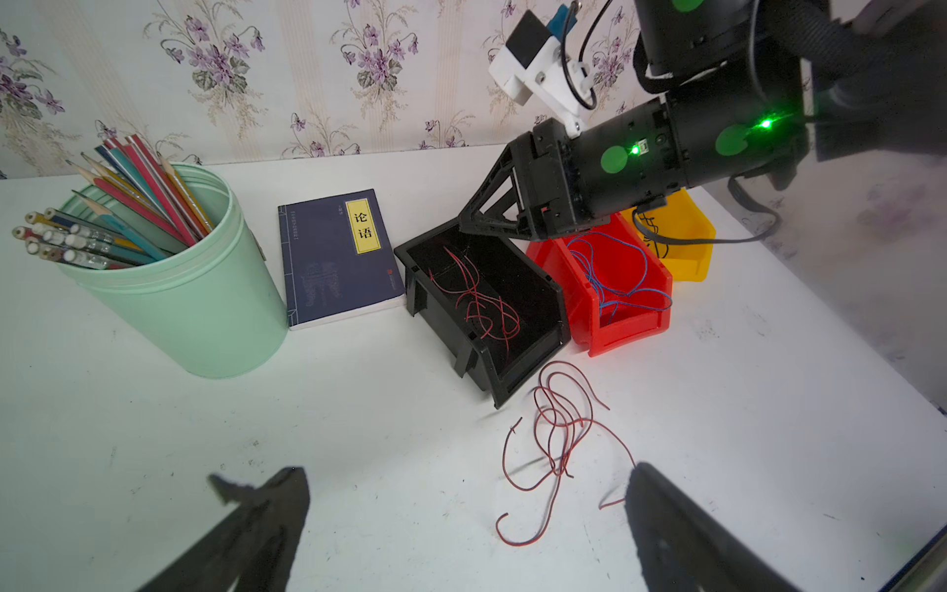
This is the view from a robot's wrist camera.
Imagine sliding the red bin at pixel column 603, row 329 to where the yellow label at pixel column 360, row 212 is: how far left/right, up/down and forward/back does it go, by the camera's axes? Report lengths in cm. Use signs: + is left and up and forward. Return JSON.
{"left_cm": 30.1, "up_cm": 14.2, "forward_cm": 8.9}
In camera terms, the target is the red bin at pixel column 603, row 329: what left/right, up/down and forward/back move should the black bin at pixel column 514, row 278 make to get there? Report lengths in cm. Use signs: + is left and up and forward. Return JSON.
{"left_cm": -9.7, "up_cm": -5.5, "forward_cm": -2.1}
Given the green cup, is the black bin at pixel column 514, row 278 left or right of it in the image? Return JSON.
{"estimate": "right"}
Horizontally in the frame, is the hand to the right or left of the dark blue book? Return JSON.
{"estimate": "right"}
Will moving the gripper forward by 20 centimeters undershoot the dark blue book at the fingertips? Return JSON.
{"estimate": true}
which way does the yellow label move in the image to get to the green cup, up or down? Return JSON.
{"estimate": "down"}
